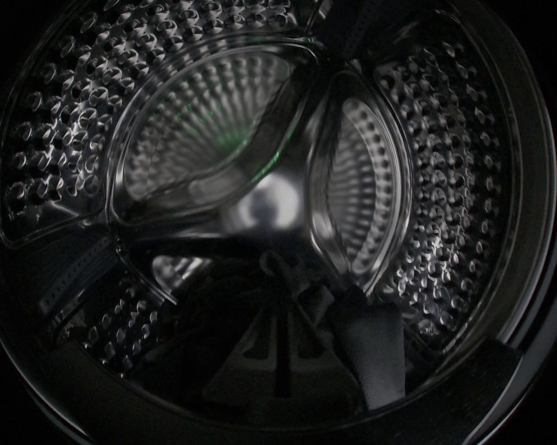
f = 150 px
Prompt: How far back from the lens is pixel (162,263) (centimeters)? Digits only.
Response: 19.0

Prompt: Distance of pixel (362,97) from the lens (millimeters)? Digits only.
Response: 169

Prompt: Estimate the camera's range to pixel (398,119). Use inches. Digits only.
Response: 6.5

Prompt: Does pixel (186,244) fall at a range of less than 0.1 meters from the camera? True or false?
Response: false

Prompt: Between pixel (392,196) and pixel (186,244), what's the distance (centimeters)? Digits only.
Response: 33.7

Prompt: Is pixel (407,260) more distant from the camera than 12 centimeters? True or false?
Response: true

